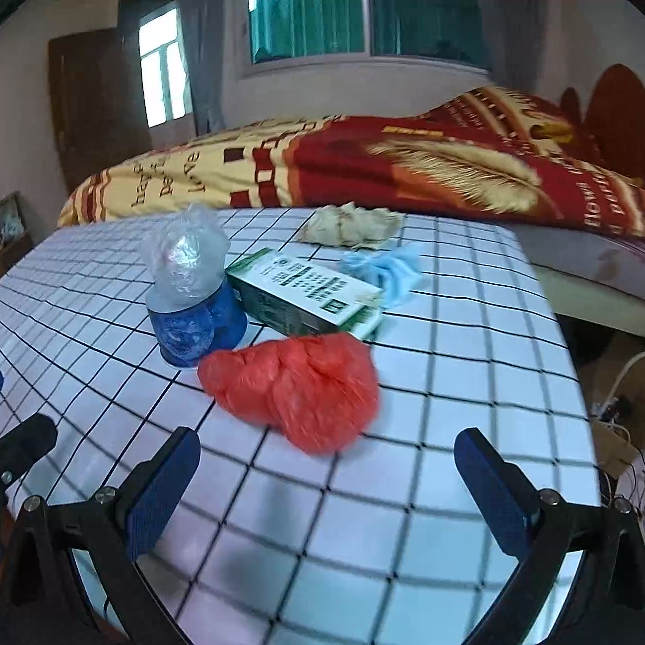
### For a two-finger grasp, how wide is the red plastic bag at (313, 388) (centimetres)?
5.5 cm

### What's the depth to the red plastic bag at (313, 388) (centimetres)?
15.0 cm

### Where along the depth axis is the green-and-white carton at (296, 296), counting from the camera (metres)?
0.214 m

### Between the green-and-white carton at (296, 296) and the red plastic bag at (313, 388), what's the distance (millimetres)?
85 mm

